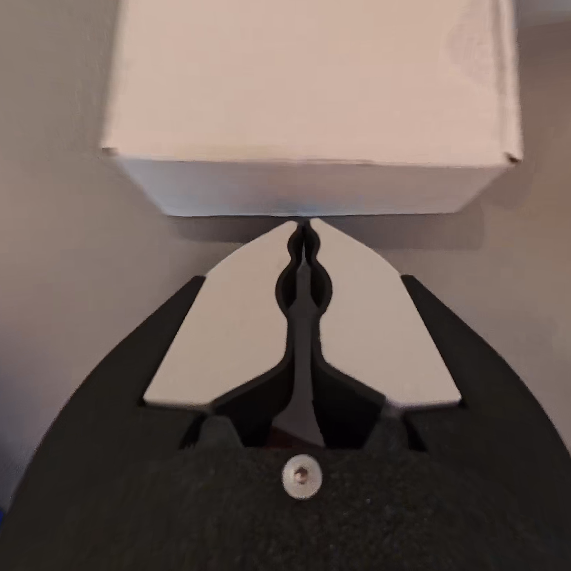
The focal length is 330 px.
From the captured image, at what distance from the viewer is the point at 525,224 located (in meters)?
0.157

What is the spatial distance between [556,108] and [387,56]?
0.382 ft

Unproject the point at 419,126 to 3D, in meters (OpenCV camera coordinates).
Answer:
(0.050, -0.059, 0.112)

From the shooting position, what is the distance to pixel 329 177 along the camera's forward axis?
0.126 meters

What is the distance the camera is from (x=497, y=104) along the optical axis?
0.109 meters

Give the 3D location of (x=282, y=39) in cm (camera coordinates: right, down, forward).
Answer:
(-0.1, -9.7, 11.9)

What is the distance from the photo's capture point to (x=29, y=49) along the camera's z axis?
0.631ft

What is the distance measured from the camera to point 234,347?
7.7 centimetres

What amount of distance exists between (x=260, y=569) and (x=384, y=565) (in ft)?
0.050

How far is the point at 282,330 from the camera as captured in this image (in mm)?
80

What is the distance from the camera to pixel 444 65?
0.112m

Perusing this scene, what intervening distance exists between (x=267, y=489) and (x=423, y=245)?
0.142 meters

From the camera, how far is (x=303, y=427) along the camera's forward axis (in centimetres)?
16.3

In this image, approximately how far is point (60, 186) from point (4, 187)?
0.031 metres

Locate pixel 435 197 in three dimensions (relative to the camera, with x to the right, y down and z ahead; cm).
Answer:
(6.8, -4.0, 13.9)

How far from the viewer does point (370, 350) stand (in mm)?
74

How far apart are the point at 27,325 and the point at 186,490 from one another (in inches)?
6.80
